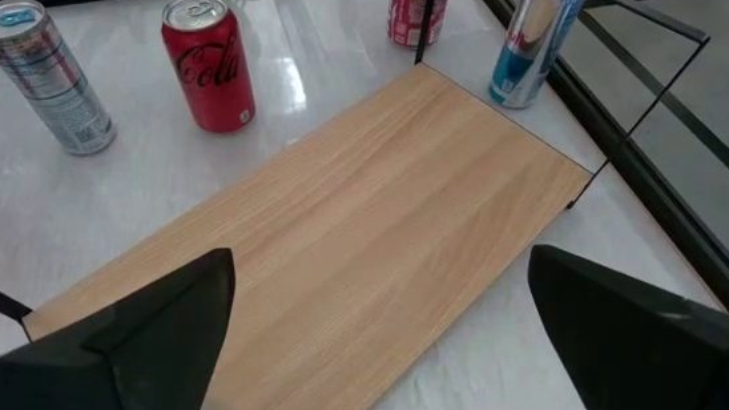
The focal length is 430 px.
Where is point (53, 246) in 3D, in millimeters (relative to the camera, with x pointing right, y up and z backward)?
(-274, -37, -360)

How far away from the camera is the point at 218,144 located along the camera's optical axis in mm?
435

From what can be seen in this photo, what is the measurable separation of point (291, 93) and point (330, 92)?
0.044 metres

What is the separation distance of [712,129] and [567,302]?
6.713 ft

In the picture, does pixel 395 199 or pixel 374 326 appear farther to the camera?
pixel 395 199

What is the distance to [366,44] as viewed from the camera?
0.545 metres

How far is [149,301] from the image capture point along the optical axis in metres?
0.071

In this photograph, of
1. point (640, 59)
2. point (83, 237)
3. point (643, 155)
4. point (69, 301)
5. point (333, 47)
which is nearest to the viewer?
point (69, 301)

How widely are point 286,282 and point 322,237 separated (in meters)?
0.045

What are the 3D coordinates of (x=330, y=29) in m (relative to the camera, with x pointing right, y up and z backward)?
(-0.045, 0.229, -0.559)

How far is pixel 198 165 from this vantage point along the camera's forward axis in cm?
41.8

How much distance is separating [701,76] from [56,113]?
7.557 feet

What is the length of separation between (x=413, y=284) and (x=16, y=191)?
0.385 m

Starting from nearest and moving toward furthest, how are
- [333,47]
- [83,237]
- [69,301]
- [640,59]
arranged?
[69,301] < [83,237] < [333,47] < [640,59]

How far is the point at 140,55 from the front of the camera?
1.687 feet

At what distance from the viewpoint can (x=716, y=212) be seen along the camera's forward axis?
143.9 cm

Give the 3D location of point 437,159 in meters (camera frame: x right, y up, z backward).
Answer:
(0.063, 0.040, -0.380)

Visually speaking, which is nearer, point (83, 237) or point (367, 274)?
point (367, 274)

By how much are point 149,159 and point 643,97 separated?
6.248ft

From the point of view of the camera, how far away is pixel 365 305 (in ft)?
0.988

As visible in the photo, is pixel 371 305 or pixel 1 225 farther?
pixel 1 225

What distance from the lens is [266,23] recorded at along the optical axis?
56.4 cm

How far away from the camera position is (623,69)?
1.852 meters
